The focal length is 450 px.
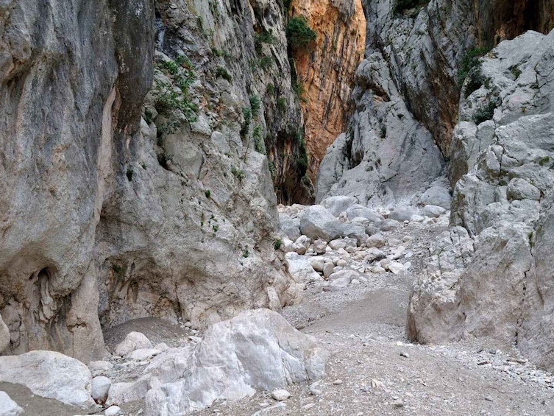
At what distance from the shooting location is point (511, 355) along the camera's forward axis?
6215mm

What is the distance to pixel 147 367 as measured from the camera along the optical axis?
662cm

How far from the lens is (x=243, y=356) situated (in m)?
5.40

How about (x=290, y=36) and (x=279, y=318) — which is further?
(x=290, y=36)

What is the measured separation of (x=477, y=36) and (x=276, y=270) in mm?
20321

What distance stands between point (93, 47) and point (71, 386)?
512 cm

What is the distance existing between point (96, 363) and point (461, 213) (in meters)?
7.70

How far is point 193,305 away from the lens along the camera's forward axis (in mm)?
10655

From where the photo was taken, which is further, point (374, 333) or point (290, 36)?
point (290, 36)

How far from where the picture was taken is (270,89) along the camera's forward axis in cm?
2930

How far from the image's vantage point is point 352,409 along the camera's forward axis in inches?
175

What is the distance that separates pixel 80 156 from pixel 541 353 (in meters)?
7.20

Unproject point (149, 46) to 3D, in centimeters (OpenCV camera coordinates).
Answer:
(-257, -328, 937)

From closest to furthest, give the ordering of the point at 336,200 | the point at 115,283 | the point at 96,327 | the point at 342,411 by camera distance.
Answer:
the point at 342,411 → the point at 96,327 → the point at 115,283 → the point at 336,200

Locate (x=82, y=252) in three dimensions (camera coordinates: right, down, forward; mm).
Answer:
(-3013, 701, 7276)

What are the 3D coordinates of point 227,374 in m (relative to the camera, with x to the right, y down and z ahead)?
(-0.57, 1.95, 5.32)

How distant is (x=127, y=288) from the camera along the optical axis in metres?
9.70

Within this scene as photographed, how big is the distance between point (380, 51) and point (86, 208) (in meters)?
33.2

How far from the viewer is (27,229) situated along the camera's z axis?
613 cm

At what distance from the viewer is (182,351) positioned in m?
6.13

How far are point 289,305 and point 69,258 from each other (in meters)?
7.93

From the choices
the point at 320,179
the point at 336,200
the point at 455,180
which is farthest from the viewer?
the point at 320,179

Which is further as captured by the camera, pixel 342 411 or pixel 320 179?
pixel 320 179
